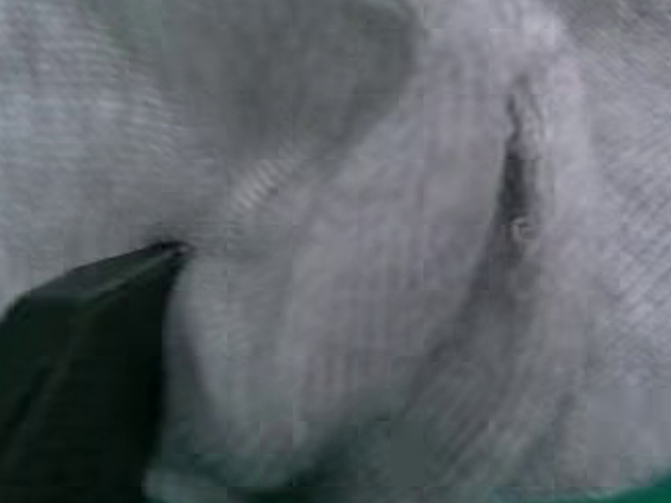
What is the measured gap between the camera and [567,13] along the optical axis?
0.267 feet

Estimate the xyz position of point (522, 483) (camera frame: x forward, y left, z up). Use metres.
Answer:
(0.075, -0.018, -0.022)

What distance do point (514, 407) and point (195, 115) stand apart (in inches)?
1.71

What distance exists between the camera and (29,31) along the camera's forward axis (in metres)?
0.09

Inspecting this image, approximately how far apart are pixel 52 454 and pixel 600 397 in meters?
0.05

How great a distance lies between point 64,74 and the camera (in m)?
0.09

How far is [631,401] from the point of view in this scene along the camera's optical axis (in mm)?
73

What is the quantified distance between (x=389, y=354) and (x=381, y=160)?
0.054 ft

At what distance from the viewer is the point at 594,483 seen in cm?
7.5

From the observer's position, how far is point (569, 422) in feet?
0.24

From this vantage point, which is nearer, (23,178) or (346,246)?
(346,246)

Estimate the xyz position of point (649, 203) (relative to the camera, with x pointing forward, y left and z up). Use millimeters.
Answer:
(73, -30, 4)

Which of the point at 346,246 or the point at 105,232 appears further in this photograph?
the point at 105,232

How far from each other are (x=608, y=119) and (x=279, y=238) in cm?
3.5

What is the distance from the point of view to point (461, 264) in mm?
66

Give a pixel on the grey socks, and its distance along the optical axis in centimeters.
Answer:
[383,88], 6.6 centimeters

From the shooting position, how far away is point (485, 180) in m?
0.06
